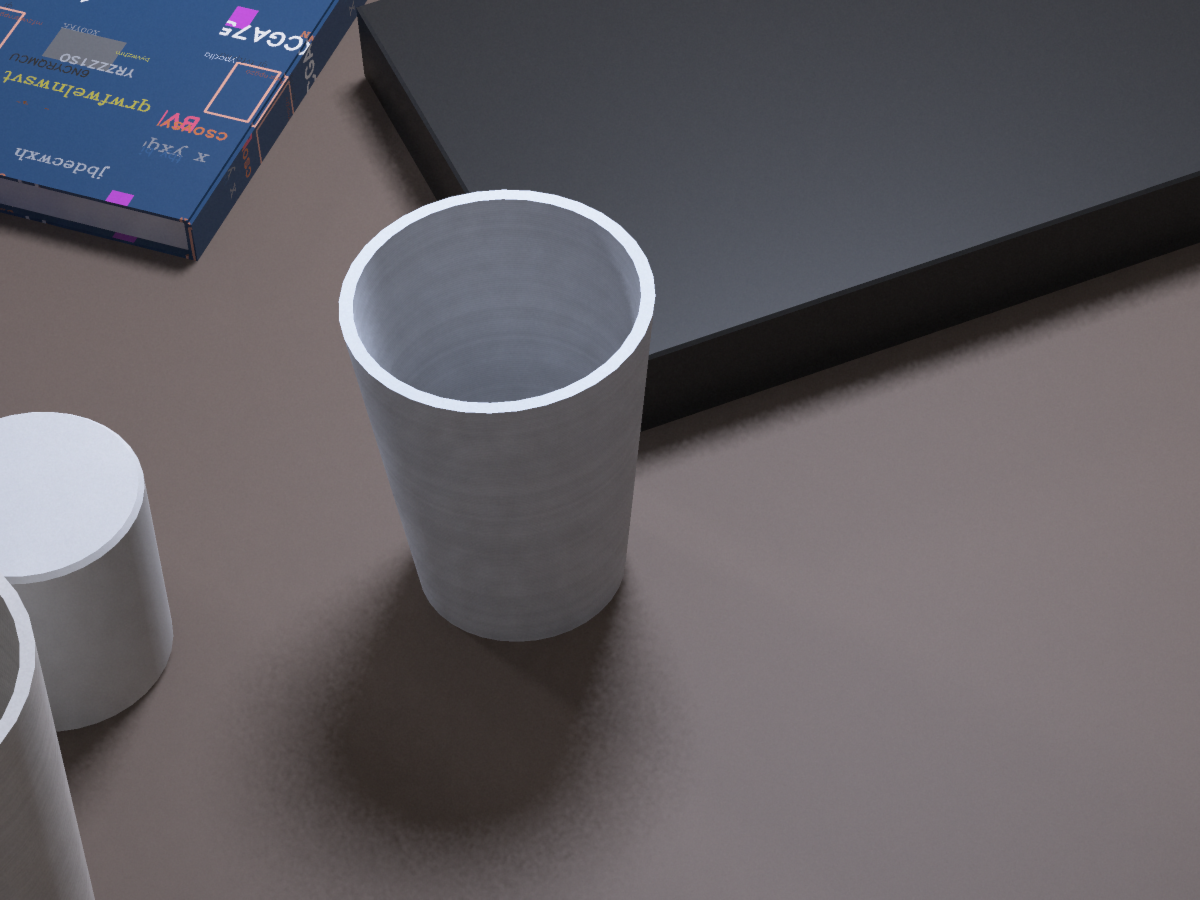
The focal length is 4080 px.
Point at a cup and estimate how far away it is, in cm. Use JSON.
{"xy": [504, 331], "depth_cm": 90.1}
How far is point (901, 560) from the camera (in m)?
0.913
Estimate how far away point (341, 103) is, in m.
1.028
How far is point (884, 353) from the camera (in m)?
0.958
